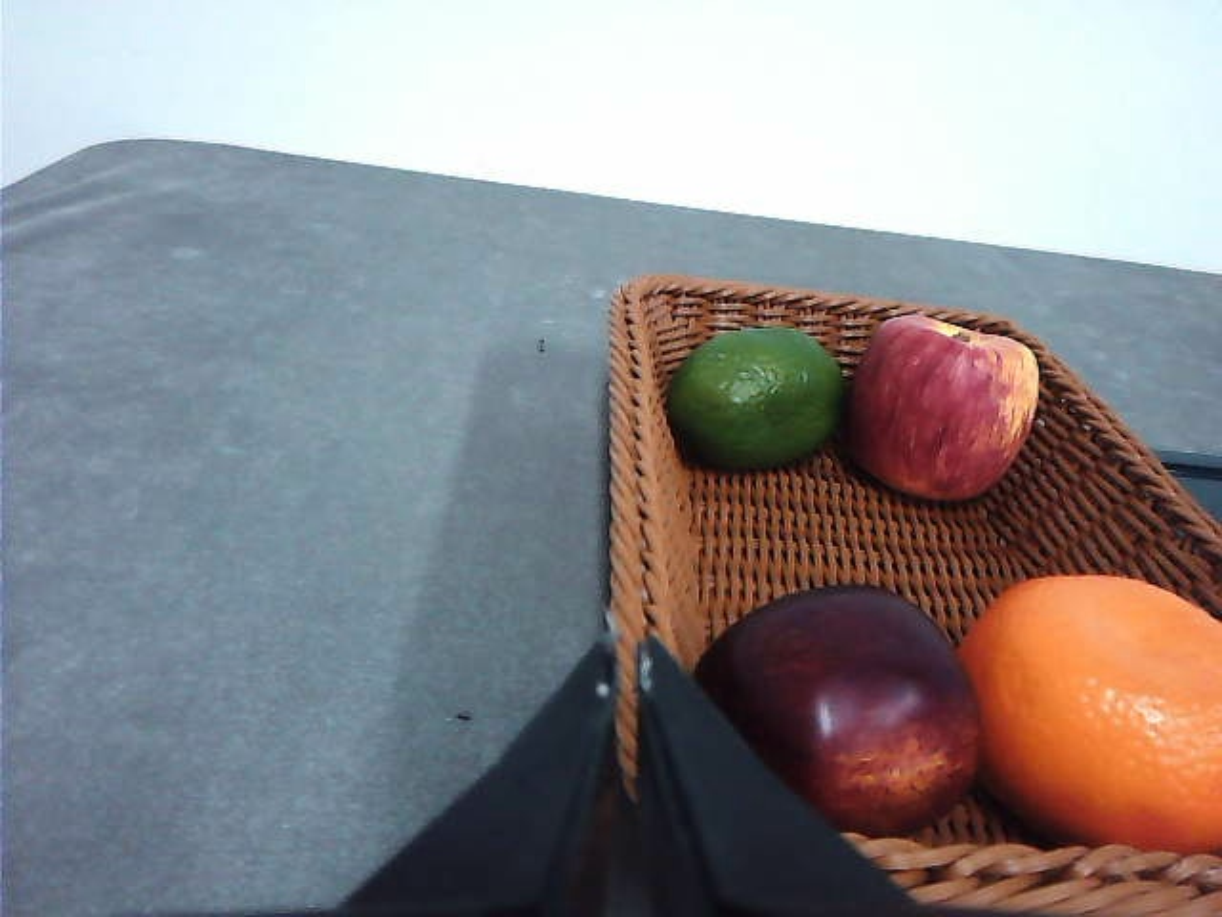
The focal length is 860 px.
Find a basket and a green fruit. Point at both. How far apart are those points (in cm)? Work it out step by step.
Basket: pixel (707, 543), depth ≈ 32.2 cm
Green fruit: pixel (757, 392), depth ≈ 33.5 cm
Difference across the image ≈ 6.1 cm
Depth difference = 33.5 − 32.2 = 1.3 cm
Total distance = √(difference across the image² + depth difference²) = √(6.1² + 1.3²) = 6.2 cm
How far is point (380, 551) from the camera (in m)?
0.312
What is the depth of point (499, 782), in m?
0.087
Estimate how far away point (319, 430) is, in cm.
37.0
